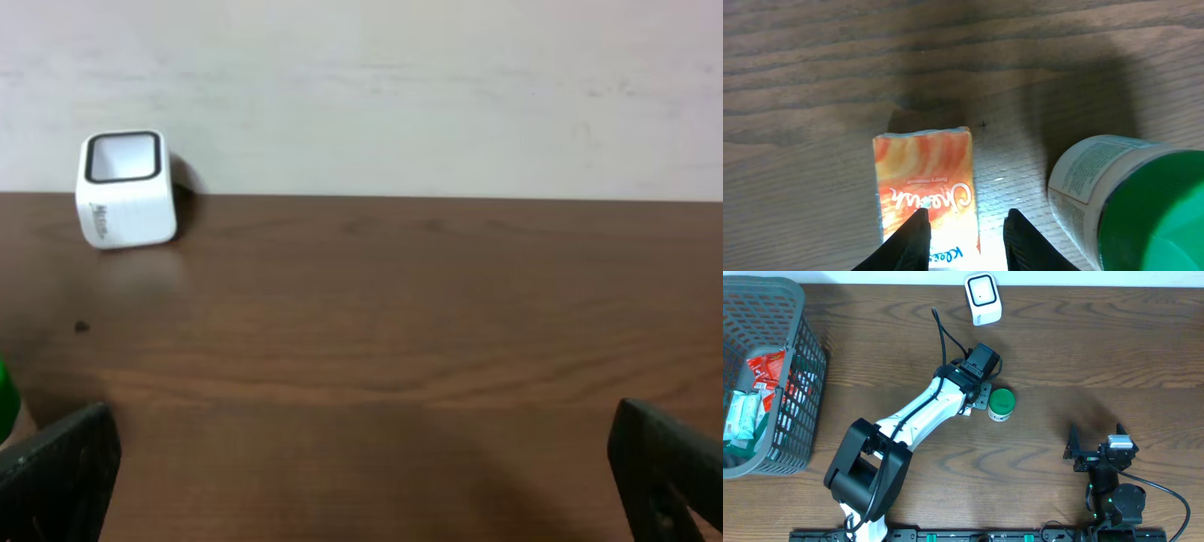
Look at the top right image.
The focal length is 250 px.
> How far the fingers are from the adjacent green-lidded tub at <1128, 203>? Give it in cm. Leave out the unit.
5.9
